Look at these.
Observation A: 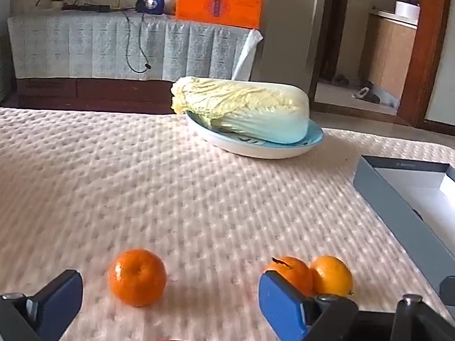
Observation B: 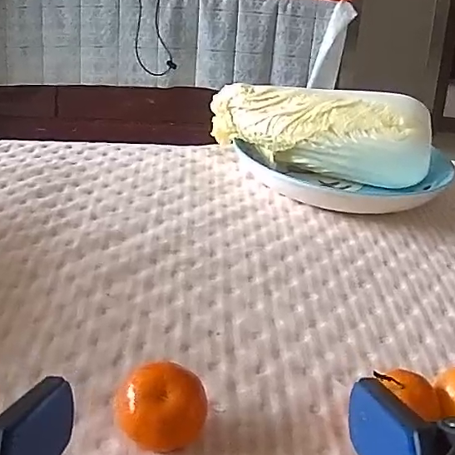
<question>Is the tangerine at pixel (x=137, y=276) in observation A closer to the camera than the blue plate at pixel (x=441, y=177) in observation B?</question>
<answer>yes</answer>
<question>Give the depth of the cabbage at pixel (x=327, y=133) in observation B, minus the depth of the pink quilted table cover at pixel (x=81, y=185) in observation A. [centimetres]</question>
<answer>11.7 centimeters</answer>
